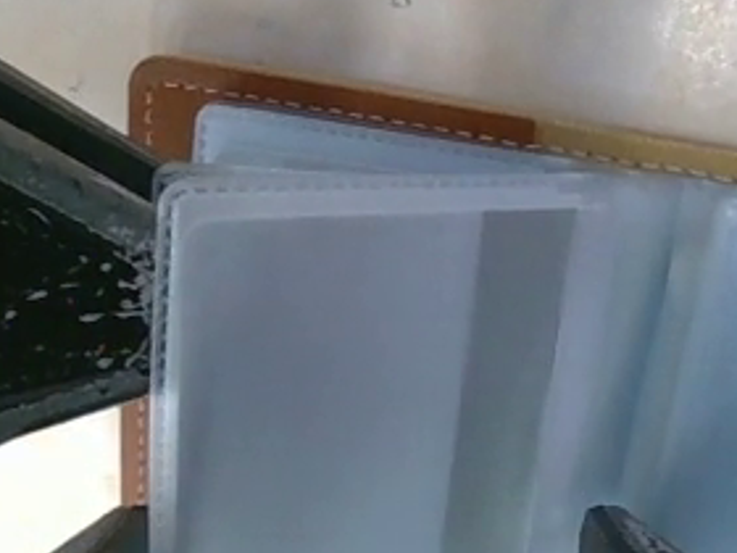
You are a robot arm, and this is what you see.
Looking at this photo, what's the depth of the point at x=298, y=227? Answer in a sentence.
In this image, the depth of the point at x=298, y=227 is roughly 0.122 m.
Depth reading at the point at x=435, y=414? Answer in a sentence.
The distance from the camera to the point at x=435, y=414 comes out to 0.138 m.
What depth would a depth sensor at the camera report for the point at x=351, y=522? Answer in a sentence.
The depth at the point at x=351, y=522 is 0.137 m.
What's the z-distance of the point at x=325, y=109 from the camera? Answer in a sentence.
The point at x=325, y=109 has a depth from the camera of 0.158 m.
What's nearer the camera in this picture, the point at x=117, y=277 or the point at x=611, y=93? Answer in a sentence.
Weighing the point at x=117, y=277 against the point at x=611, y=93 for camera distance, the nearer is the point at x=117, y=277.
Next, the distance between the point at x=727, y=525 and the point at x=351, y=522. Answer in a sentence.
The distance of the point at x=727, y=525 from the point at x=351, y=522 is about 0.047 m.
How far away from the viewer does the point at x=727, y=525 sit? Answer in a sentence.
The point at x=727, y=525 has a depth from the camera of 0.139 m.
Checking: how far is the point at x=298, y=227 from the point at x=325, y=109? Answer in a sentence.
The distance separating the point at x=298, y=227 and the point at x=325, y=109 is roughly 0.040 m.
